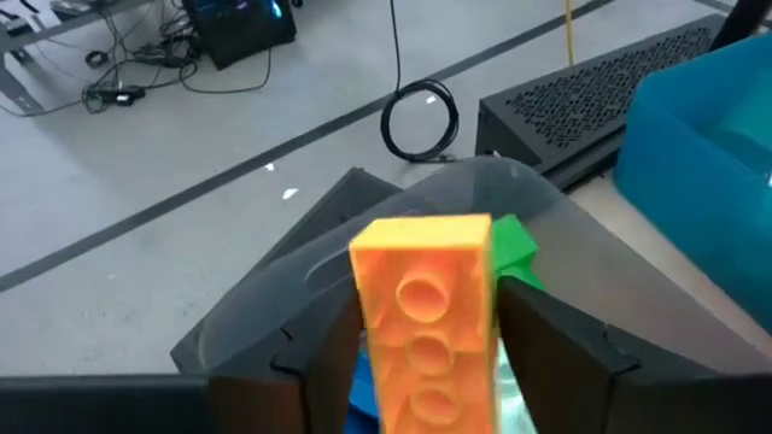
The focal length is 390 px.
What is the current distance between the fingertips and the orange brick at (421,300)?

approximately 1.7 cm

